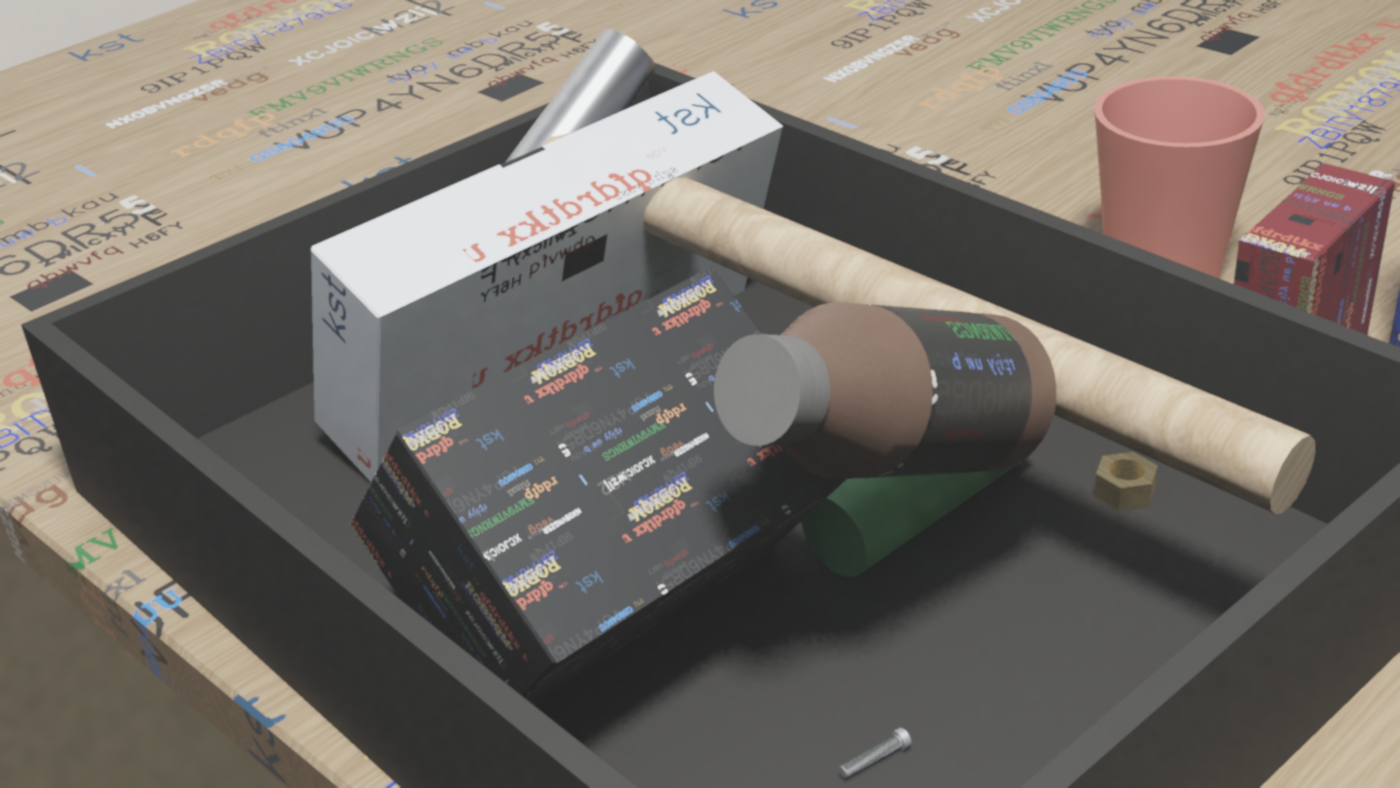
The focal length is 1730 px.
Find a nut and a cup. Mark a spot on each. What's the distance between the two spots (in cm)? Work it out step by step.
Nut: at (1125, 481), depth ~ 60.1 cm
Cup: at (1175, 179), depth ~ 68.0 cm
Gap in the image plane ~ 12.1 cm
Depth gap = 68.0 - 60.1 = 7.9 cm
Total distance = sqrt(gap in the image plane**2 + depth gap**2) = sqrt(12.1**2 + 7.9**2) = 14.5 cm
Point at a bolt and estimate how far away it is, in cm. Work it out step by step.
Location: (877, 752)
Opposite edges: (839, 770), (908, 735)
Size in the image = sqrt((908 - 839)**2 + (770 - 735)**2) = 77 px
Actual size ~ 2.4 cm
Distance from the camera = focal length * actual size / size in the image = 1730 * 2.4 / 77 = 53.9 cm
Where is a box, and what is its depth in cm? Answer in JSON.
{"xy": [582, 493], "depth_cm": 50.1}
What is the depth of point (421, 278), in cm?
59.2
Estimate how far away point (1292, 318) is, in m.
0.567
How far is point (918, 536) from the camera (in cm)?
59.9
